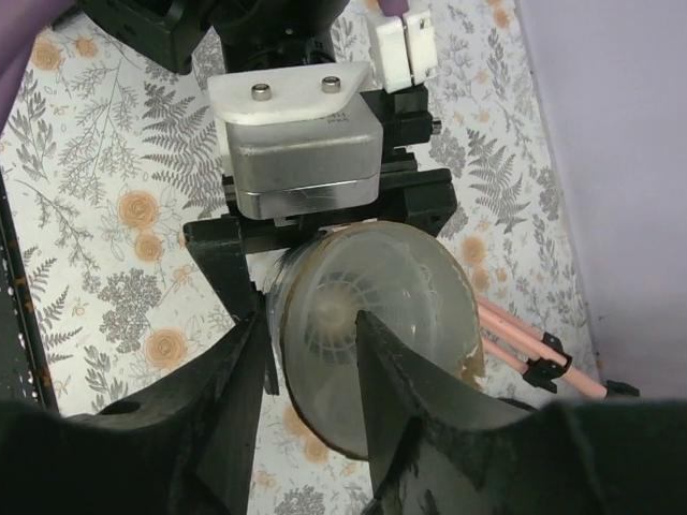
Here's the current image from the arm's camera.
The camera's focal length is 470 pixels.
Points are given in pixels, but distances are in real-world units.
distance from the point at (565, 200) to the point at (81, 292) is roughly 26.5 inches
From the lens, the point at (81, 292) is about 17.3 inches away.
Measured from the camera, the point at (66, 229) is 17.3 inches away.
As far as I can tell, the point at (295, 111) is 5.2 inches from the camera.
The point at (66, 111) and the point at (617, 484) differ in depth, and the closer of them is the point at (617, 484).
The camera depth at the point at (92, 69) is 18.2 inches.
The distance from the camera to the point at (565, 200) is 28.7 inches.
